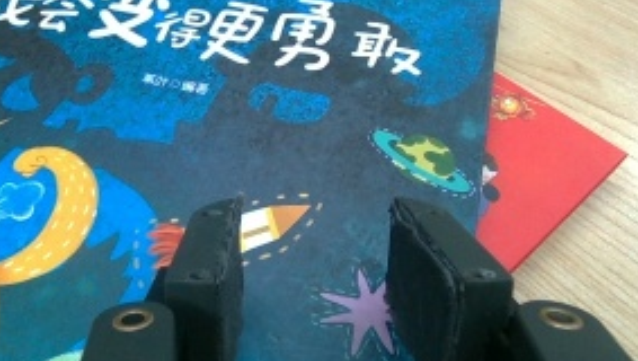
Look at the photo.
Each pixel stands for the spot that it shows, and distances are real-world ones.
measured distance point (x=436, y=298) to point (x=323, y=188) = 6.1 cm.
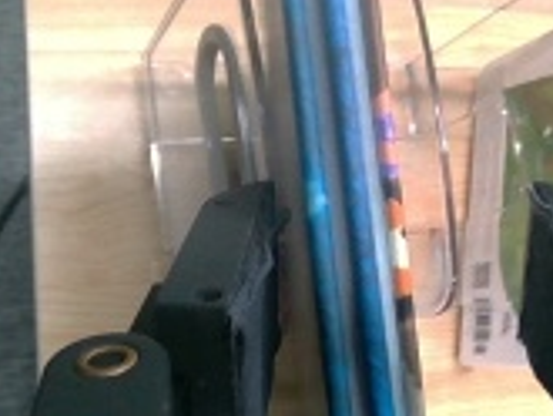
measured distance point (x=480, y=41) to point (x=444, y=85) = 4.1 cm.
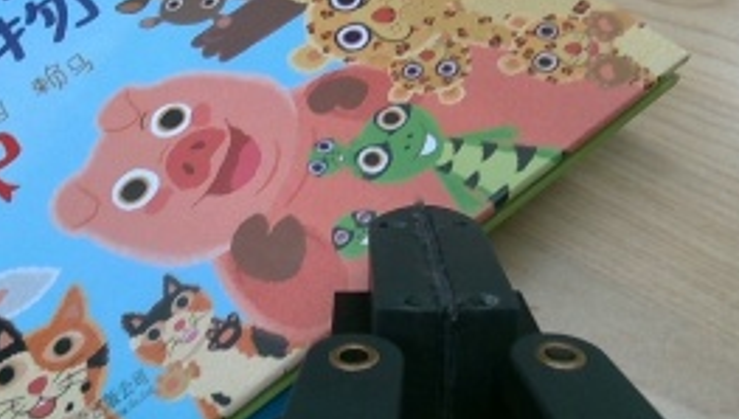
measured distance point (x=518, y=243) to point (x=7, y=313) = 10.1 cm.
